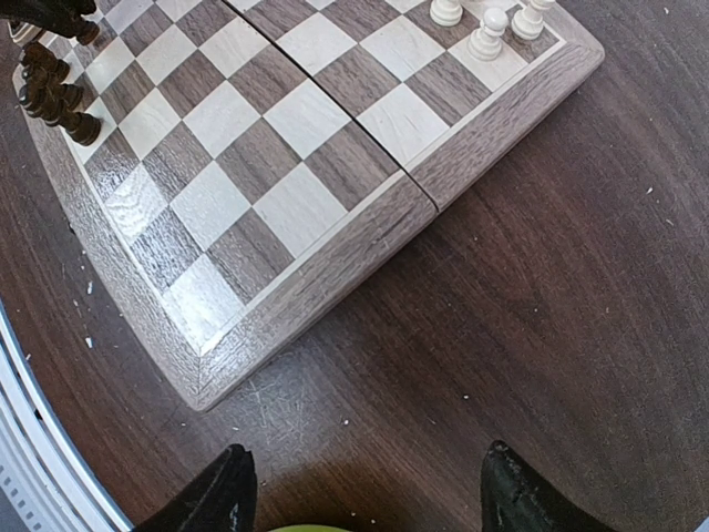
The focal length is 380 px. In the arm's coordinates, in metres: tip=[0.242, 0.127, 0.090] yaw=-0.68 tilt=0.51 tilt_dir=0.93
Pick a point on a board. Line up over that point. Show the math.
Board: pixel (284, 139)
Going straight down, the gripper lands at: (369, 394)
Error right in the picture ≈ -0.035 m
Error up in the picture ≈ 0.116 m
Picture right, in the arm's axes = (cos(yaw), sin(yaw)) = (cos(-0.68), sin(-0.68)) = (0.778, -0.629)
Picture up, in the arm's axes = (-sin(yaw), cos(yaw)) = (0.629, 0.778)
Move = error right · picture right + error up · picture up = -0.035 · (0.778, -0.629) + 0.116 · (0.629, 0.778) = (0.046, 0.112) m
Target = tip + move = (0.242, 0.127) + (0.046, 0.112) = (0.288, 0.239) m
Length of the move = √(0.046² + 0.112²) = 0.121 m
Lined up before the move (within 0.02 m)? 0.121 ≥ 0.02, so no
